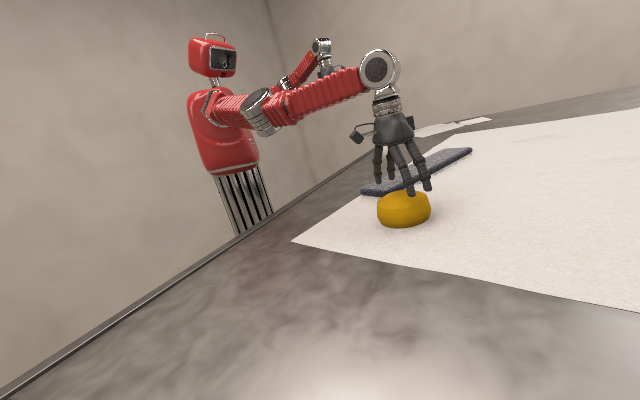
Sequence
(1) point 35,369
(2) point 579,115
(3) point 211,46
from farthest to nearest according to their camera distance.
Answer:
(2) point 579,115
(3) point 211,46
(1) point 35,369

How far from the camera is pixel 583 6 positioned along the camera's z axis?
2120 mm

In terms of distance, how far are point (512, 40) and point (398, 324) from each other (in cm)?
309.5

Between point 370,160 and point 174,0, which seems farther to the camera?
point 174,0

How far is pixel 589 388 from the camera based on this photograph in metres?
0.217

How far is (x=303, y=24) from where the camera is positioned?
3304 mm

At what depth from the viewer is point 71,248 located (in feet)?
5.809

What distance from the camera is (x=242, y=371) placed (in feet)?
1.058

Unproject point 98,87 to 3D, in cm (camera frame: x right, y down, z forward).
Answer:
(-162.2, -82.4, 194.1)

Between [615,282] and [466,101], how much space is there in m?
2.938

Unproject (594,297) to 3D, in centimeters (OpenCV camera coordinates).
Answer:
(30.3, 10.8, 29.2)

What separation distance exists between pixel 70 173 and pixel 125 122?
538 mm

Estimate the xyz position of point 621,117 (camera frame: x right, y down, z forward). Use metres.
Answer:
(1.046, -0.286, 0.920)

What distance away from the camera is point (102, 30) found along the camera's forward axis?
77.96 inches

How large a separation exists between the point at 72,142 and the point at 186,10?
1657mm

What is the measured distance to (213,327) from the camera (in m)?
0.416

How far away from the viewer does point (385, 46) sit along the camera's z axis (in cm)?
293.7

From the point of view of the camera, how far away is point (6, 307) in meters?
1.526

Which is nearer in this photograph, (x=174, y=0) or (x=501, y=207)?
(x=501, y=207)

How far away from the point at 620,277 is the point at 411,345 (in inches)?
10.18

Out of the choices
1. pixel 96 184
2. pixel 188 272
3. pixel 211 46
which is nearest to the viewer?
pixel 188 272

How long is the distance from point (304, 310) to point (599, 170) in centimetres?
70.1

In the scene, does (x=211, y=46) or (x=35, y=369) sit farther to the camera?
(x=211, y=46)
